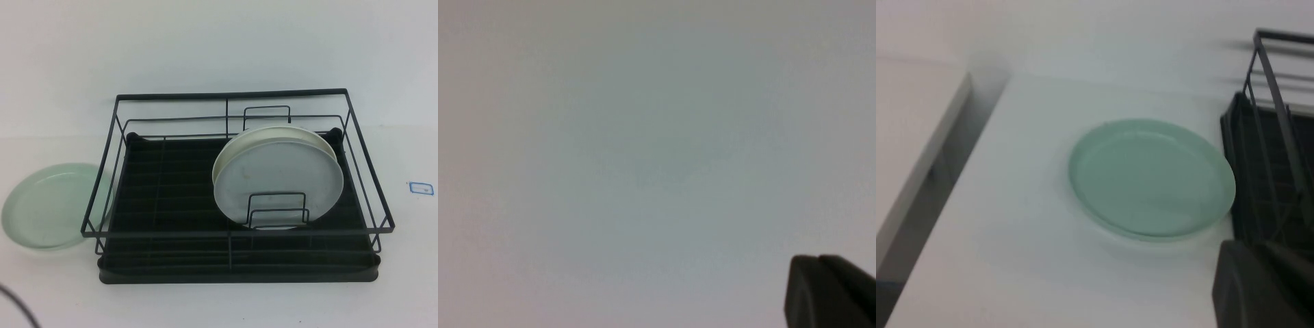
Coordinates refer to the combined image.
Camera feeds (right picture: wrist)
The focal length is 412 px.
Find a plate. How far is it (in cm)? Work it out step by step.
Position in the image: (1150, 178)
Endpoints: (1069, 164), (1234, 191)
Apparent span = √((1234 − 1069)² + (191 − 164)²) = 167 px
Actual span ≈ 19.1 cm
Depth = focal length × actual span / apparent span = 412 × 19.1 / 167 = 47.1 cm
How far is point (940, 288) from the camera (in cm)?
37.7
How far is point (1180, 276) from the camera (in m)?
0.397
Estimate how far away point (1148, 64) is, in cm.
58.7
